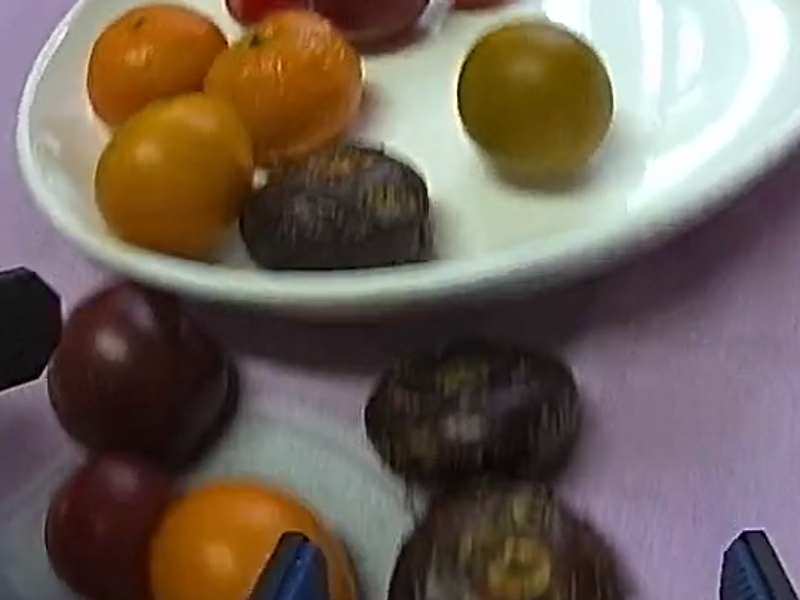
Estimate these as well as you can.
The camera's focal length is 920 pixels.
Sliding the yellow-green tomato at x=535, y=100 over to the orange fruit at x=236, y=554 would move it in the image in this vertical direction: down.
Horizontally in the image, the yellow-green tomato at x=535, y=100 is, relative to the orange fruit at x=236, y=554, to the right.
